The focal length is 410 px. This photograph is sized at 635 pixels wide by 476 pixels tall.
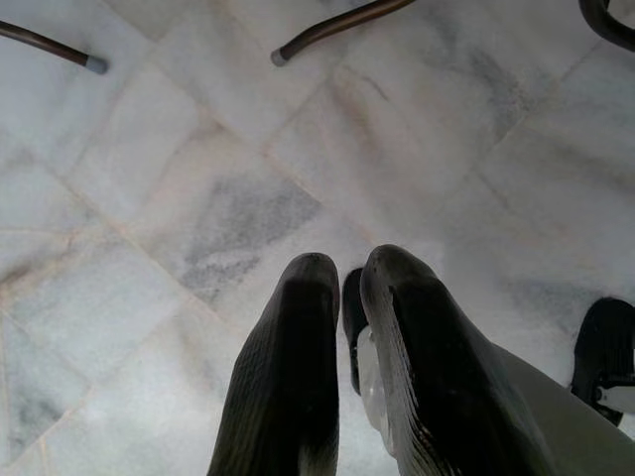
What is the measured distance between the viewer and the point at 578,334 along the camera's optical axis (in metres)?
0.610

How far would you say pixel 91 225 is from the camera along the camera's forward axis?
692mm

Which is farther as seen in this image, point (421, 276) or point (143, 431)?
point (143, 431)

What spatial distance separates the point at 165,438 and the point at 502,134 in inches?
29.16

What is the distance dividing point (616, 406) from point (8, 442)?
95.8 cm

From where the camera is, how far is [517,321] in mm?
620

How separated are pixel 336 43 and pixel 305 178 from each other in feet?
0.770

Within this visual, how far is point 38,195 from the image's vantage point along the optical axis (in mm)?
707

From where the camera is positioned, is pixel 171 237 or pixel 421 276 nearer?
pixel 421 276

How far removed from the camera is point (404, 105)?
65.6 centimetres

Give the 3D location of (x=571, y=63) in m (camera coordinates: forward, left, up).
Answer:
(0.637, -0.400, 0.278)

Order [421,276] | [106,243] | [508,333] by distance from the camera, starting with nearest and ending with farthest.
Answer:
[421,276] < [508,333] < [106,243]

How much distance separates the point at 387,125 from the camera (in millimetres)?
656

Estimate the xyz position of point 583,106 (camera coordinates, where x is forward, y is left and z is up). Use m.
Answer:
(0.631, -0.415, 0.208)

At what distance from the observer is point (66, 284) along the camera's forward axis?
2.268 ft

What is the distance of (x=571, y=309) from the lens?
2.010 ft

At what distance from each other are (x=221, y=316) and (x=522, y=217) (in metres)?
0.506

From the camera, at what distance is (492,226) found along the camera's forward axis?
0.633 m

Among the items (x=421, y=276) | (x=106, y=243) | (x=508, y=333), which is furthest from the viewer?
(x=106, y=243)

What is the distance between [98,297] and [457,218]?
613 millimetres

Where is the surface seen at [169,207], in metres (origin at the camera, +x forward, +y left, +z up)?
(0.680, 0.257, 0.051)

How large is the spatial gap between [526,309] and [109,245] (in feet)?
2.266

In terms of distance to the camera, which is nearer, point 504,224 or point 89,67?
point 504,224
